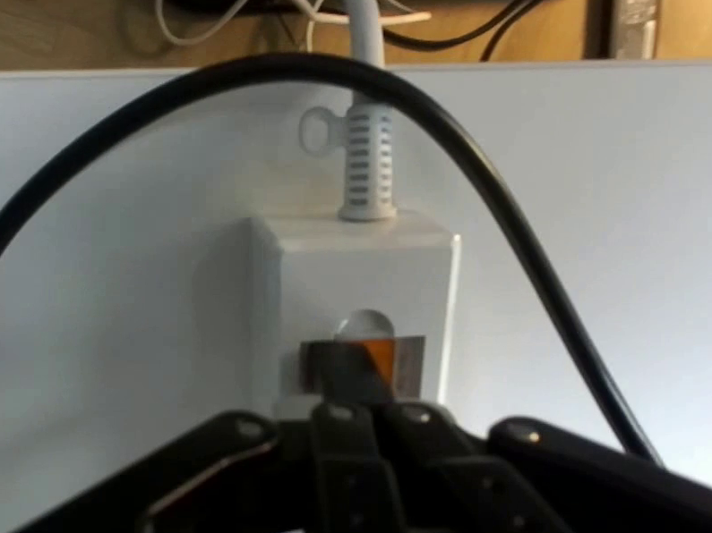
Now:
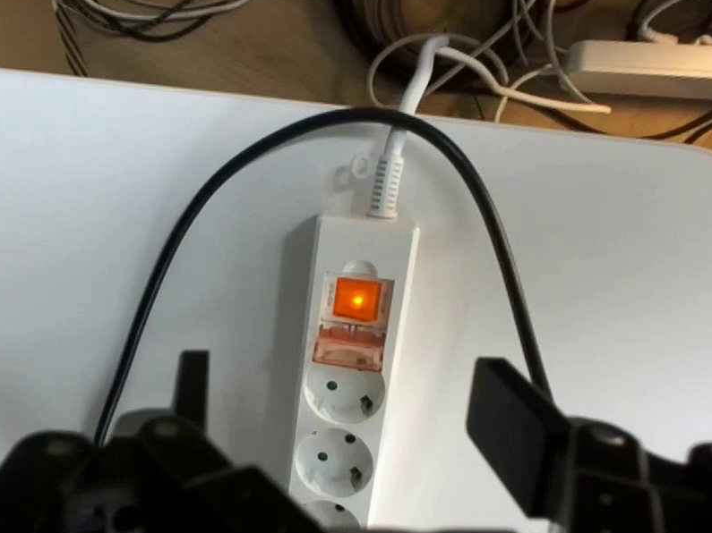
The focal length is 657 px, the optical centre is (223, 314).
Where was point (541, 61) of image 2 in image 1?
out of view
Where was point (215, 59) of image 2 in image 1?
out of view
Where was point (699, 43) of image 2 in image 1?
out of view
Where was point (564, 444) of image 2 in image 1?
on the gripper
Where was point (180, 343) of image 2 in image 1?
[6, 510]
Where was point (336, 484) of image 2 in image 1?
out of view
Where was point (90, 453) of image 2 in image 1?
on the gripper
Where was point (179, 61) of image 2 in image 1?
out of view
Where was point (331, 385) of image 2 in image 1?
out of view
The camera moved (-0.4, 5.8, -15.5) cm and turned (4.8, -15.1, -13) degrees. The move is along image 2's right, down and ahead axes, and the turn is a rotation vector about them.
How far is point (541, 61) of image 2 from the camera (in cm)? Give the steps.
Match in image 1: out of view, so can't triangulate
Depth by eye ≈ 90.7 cm
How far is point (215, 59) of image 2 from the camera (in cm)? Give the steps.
Match in image 1: out of view, so can't triangulate
Depth by eye ≈ 103.0 cm
